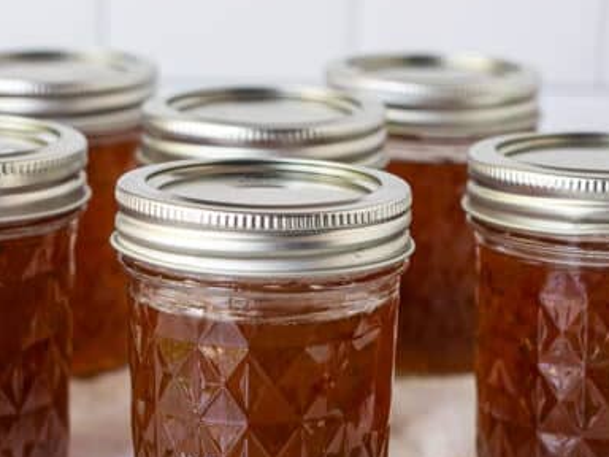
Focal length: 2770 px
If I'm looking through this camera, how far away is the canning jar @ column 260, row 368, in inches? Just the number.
26.6
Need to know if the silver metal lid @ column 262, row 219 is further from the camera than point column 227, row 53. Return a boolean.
False
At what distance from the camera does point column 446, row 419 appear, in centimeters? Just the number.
83.7
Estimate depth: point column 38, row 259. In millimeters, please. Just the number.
739
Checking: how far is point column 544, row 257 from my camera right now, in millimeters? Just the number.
726
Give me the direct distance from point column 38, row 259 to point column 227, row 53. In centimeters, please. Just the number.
33.3
